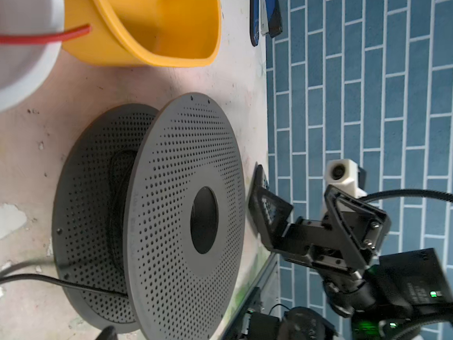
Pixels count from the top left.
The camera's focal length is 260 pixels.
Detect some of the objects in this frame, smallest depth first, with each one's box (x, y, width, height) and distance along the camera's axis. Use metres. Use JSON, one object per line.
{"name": "gray perforated cable spool", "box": [52, 104, 105, 229], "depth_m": 0.201}
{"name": "black cable", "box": [106, 149, 31, 124], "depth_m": 0.225}

